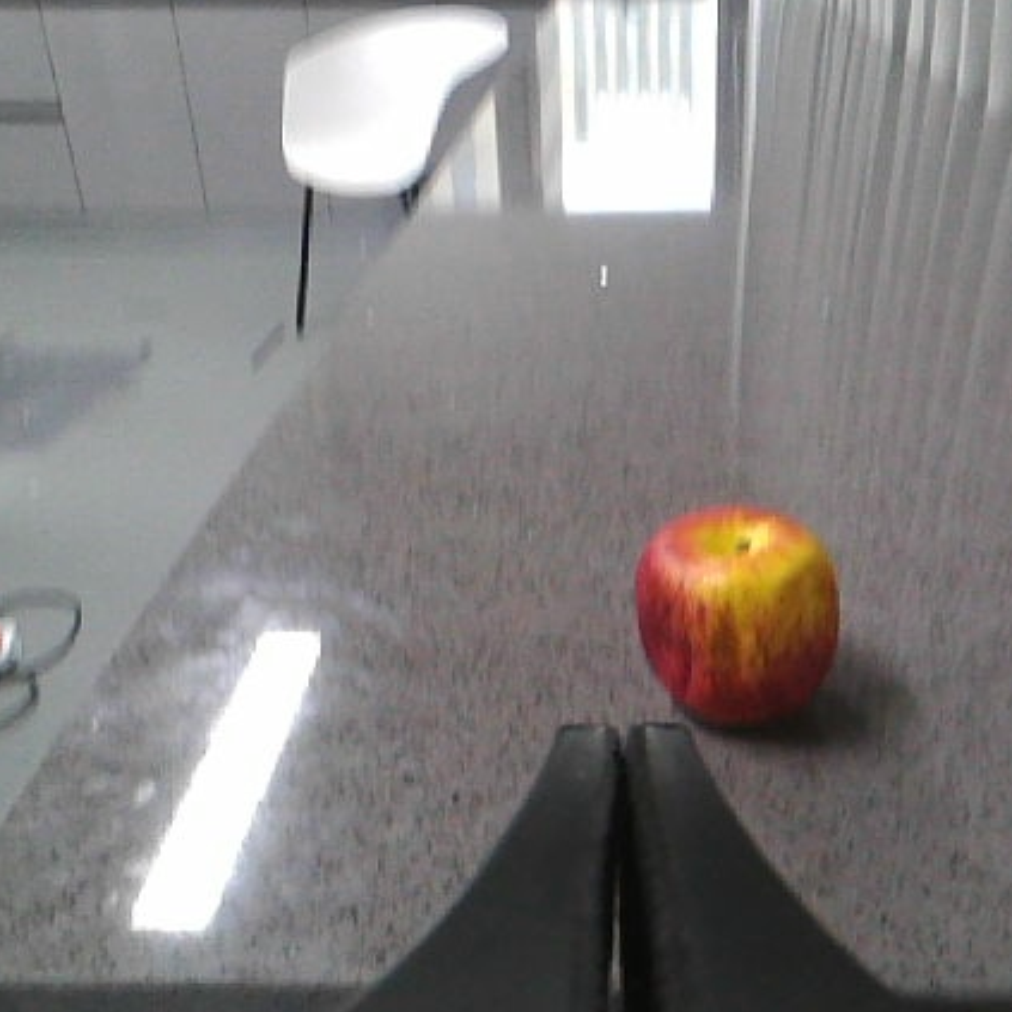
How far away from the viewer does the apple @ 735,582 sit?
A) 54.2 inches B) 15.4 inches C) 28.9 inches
B)

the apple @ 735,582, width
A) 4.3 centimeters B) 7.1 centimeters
B)

